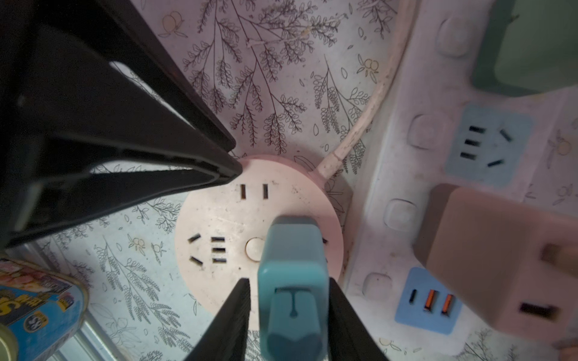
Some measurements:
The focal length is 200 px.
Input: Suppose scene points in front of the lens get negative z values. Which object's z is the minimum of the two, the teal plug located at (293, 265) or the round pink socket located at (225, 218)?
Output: the round pink socket
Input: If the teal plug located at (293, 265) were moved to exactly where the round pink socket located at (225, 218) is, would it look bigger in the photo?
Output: no
